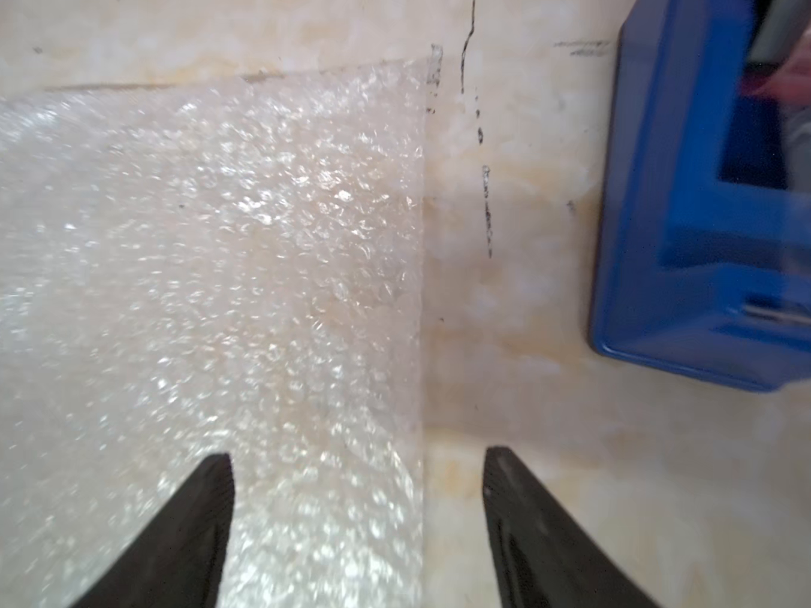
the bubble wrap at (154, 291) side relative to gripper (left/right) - Left
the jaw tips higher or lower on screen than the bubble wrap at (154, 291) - Lower
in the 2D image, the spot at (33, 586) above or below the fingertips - Below
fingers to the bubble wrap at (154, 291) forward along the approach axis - 4 inches
